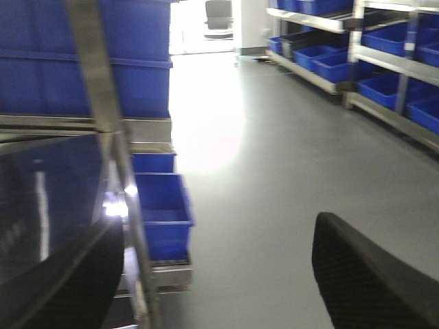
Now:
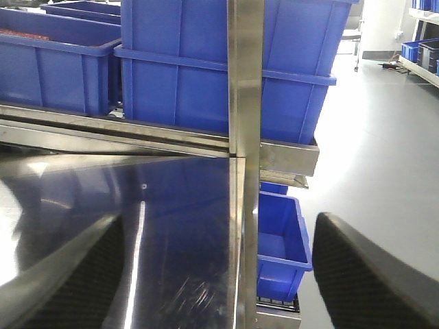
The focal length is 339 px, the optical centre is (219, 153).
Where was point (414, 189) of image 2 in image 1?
[282, 157]
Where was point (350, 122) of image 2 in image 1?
[232, 110]
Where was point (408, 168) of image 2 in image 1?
[278, 141]
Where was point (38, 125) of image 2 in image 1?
out of view
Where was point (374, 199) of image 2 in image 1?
[251, 170]
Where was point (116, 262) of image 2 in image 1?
on the gripper
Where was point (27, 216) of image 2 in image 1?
out of view
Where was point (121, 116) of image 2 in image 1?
out of view
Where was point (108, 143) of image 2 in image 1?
out of view
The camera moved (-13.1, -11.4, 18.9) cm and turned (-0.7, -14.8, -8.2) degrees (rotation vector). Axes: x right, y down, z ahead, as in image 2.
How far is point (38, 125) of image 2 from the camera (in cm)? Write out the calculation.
Same point in image 1: out of view, so can't triangulate
Estimated depth ≈ 78.1 cm
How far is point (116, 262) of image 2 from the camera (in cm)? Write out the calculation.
Same point in image 1: it moves with the camera, so can't triangulate
Estimated depth ≈ 11.2 cm
